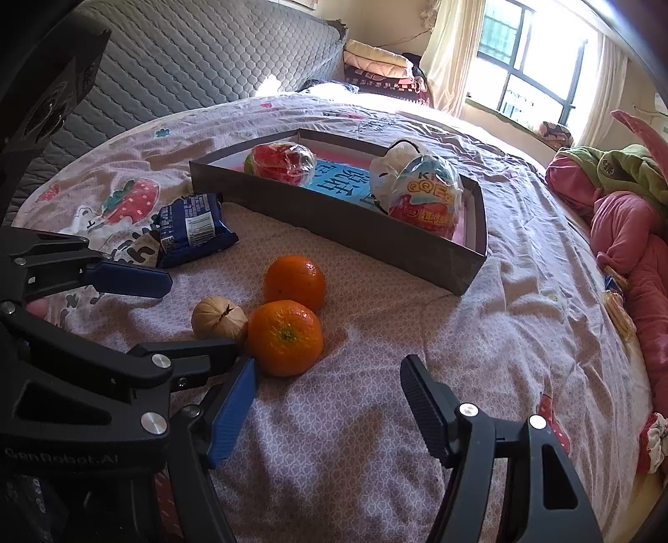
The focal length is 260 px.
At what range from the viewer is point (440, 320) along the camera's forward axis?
159mm

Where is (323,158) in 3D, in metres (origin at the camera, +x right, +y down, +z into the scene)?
(-0.012, -0.200, 0.345)

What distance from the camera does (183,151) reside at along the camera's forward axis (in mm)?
316

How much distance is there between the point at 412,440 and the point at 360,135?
1.777 ft

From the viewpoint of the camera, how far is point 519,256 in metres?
0.24

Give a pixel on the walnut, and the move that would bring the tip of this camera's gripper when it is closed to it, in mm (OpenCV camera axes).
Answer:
(218, 318), offset (-57, -24, -12)

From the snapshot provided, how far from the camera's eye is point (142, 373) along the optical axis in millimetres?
60

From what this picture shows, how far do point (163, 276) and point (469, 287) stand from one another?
22.3 cm

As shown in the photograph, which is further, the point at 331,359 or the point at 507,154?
the point at 507,154

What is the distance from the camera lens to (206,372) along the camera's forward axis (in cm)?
9.0

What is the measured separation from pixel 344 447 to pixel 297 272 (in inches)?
3.78

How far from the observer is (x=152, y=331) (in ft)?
0.41

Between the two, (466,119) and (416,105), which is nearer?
(416,105)

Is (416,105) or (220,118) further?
(416,105)

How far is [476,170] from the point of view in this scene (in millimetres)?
450

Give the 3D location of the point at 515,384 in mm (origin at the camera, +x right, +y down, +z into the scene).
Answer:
(118, 59, 126)

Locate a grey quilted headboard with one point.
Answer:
(187, 63)

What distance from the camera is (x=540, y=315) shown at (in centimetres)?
18.2
